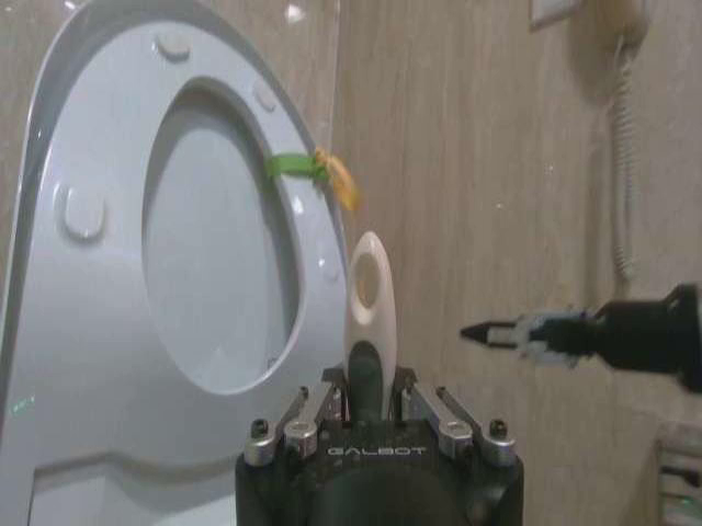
The camera is separated from the spot at (671, 393) by 52.9 cm.
Along the camera's viewing axis, the spot at (169, 207) is 43.3 cm out.
The spot at (177, 209) lies at a distance from the spot at (671, 393) of about 72.5 cm.
Comparing the spot at (267, 350) and the spot at (113, 48), the smaller distance from the camera belongs to the spot at (113, 48).
The spot at (624, 79) has a depth from the camera of 59.1 cm.
A string stretched from the spot at (113, 48) to the spot at (267, 350) would measure 31.9 cm.
